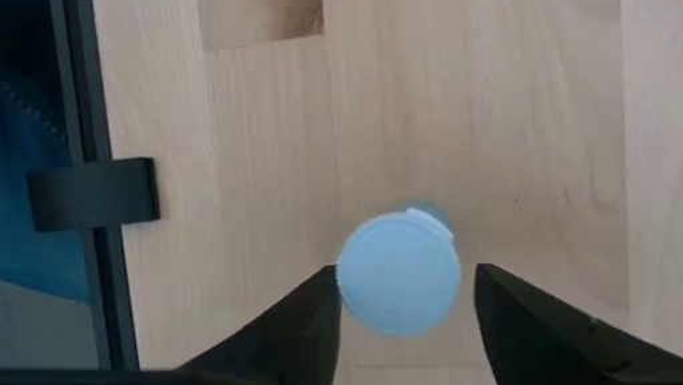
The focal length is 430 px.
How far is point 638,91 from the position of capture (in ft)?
0.42

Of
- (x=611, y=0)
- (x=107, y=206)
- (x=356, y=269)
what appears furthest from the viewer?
(x=107, y=206)

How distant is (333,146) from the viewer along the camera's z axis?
0.15 metres

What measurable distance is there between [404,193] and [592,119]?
64 mm

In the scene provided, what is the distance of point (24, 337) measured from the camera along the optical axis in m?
0.96

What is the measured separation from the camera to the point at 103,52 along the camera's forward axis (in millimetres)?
174

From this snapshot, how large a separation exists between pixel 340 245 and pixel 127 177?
0.278ft

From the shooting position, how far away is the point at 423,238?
3.45 inches

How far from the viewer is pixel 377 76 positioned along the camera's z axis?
0.15 metres

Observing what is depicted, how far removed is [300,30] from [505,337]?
120 mm

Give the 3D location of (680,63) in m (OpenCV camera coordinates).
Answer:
(0.102, -0.039, 0.124)

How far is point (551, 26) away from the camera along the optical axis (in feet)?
0.44

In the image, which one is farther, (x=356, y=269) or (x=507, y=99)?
(x=507, y=99)

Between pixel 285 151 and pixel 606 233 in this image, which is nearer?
pixel 606 233

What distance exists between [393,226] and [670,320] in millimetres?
106

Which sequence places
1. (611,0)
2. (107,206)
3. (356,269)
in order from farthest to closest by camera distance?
(107,206)
(611,0)
(356,269)

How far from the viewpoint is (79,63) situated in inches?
6.96

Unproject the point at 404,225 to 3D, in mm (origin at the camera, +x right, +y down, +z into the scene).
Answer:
(13, 7, 89)

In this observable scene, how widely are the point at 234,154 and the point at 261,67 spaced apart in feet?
0.11

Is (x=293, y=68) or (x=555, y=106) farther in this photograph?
(x=293, y=68)

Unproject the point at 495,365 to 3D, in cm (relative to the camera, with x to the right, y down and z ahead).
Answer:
(3.3, 3.7, 9.0)

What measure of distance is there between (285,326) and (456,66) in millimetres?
106

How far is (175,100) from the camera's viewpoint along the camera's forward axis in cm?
16.7
